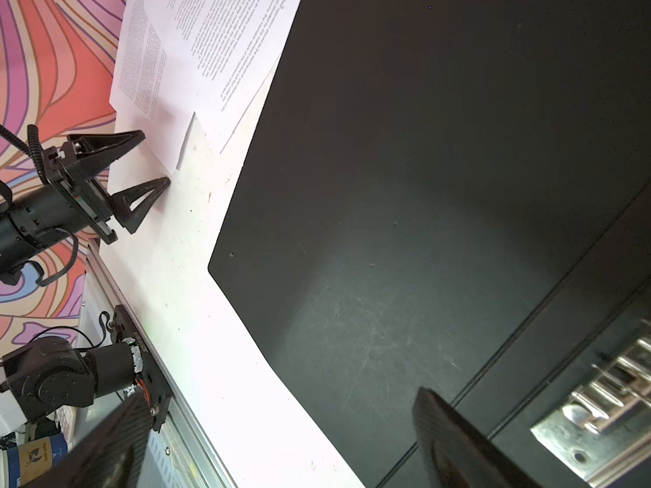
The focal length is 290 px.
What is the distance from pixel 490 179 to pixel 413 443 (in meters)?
0.151

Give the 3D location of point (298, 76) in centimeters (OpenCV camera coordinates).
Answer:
(-2.3, -12.7, 23.6)

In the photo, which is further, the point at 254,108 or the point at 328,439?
the point at 254,108

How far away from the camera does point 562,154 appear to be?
15.3 centimetres

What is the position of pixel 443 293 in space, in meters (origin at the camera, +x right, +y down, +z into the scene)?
(0.065, 0.026, 0.181)

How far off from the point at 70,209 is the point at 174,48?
226 millimetres

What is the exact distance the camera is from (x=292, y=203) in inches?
9.54

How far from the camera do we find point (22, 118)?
0.412 meters

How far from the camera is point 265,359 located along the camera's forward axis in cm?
26.3

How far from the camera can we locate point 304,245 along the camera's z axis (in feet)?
0.773

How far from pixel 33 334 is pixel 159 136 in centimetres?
53.7

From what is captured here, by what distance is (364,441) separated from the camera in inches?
8.29

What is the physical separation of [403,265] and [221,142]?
0.219 metres

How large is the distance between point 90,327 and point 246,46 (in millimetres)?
605

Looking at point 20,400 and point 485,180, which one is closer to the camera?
point 485,180

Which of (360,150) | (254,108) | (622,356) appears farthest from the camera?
(254,108)

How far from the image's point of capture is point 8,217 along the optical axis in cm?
25.5

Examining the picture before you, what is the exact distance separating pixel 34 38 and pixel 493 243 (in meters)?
0.657

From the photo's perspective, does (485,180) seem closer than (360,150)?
Yes

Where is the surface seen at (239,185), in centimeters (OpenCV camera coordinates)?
(-8.7, -5.4, 27.9)

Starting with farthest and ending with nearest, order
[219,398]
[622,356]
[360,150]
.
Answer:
1. [219,398]
2. [360,150]
3. [622,356]

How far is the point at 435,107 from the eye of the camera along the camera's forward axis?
18.2 centimetres

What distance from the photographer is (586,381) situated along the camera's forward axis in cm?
15.1
